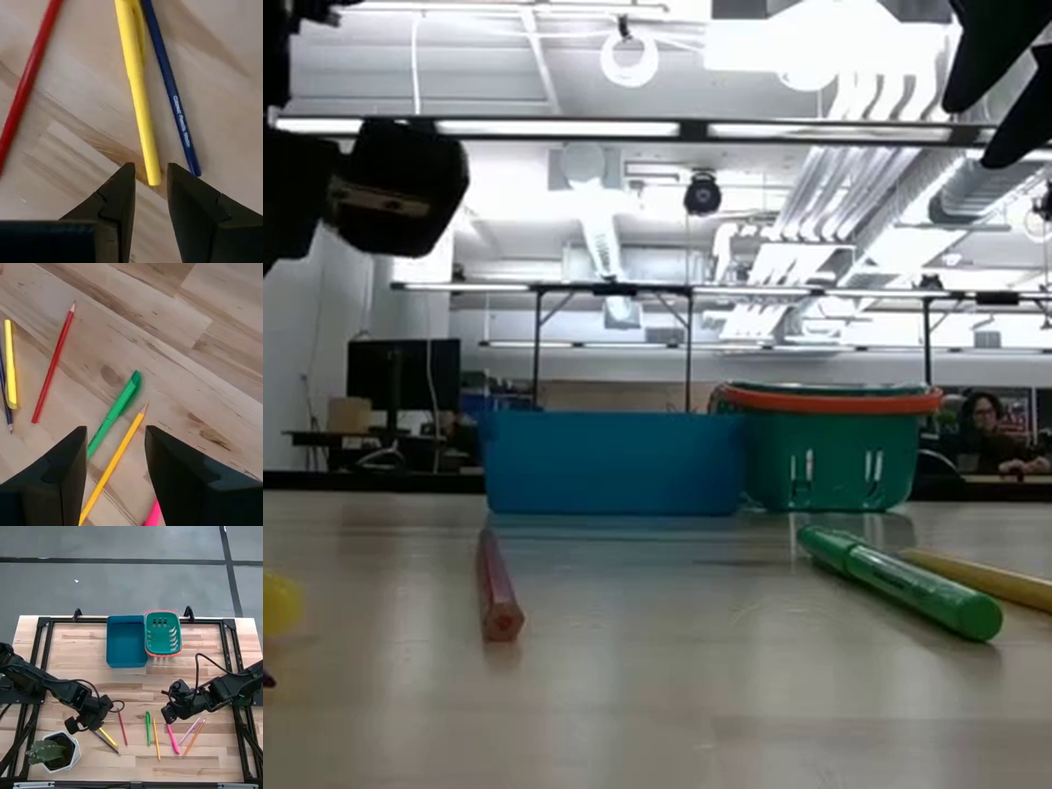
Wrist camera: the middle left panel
Prompt: How distant is the green marker @ (x=115, y=412) from the gripper fingertips (cm)? Reply in plain English.
Response: The gap from the gripper tips to the green marker @ (x=115, y=412) is around 16.1 cm.

